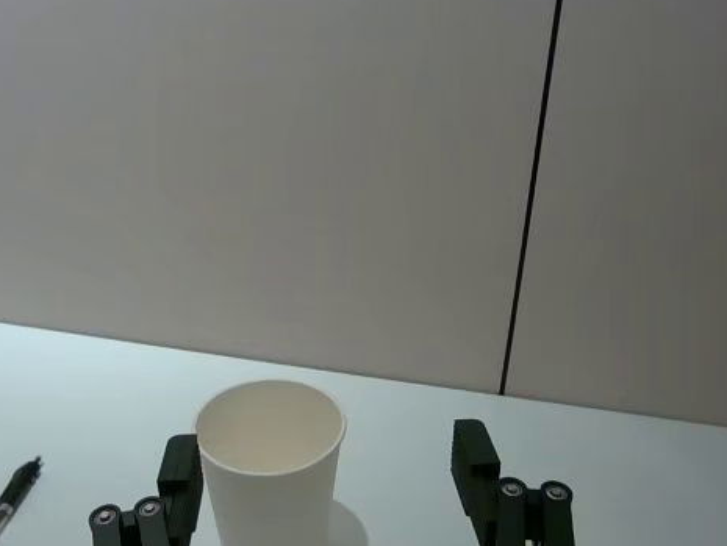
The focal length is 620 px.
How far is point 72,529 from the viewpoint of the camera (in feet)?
1.363

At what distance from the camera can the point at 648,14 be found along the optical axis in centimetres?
41.8

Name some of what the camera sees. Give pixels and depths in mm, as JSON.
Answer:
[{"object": "cup", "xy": [269, 476], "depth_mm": 315}]

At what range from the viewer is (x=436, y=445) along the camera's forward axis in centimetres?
50.7

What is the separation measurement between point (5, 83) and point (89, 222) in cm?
14.8

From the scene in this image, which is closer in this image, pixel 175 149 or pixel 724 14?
pixel 724 14

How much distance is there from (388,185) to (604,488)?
0.282 metres

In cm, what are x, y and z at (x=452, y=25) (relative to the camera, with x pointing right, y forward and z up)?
(6.3, 44.5, 17.8)

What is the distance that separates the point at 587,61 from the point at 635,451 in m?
0.303

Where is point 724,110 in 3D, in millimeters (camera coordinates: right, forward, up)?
(243, 433, 110)

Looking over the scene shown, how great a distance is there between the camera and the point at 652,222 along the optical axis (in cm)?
47.6

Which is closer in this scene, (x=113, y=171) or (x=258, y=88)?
(x=258, y=88)

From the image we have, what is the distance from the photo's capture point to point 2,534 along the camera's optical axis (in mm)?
409

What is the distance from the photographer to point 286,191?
528mm

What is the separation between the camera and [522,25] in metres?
0.436

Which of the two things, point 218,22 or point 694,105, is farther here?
point 218,22

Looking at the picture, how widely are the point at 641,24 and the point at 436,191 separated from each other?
18.0cm

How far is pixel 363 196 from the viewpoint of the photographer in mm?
515
